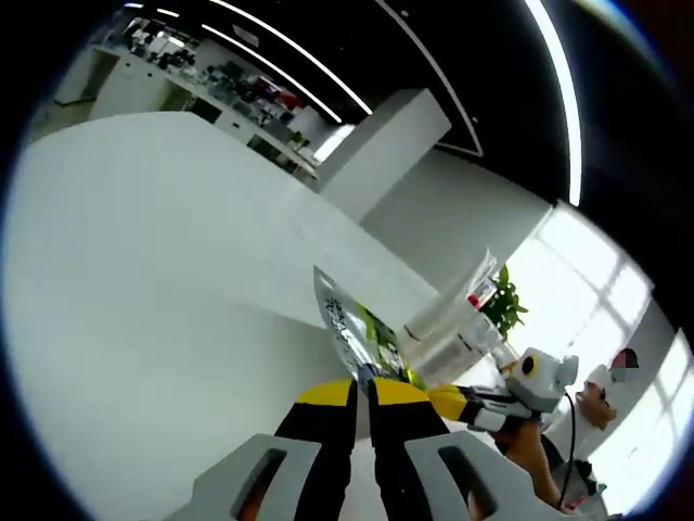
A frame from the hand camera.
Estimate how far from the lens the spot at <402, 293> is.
That's 0.5 meters.

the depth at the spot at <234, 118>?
About 1.5 meters.

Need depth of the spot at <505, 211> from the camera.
The depth is 2.4 meters.

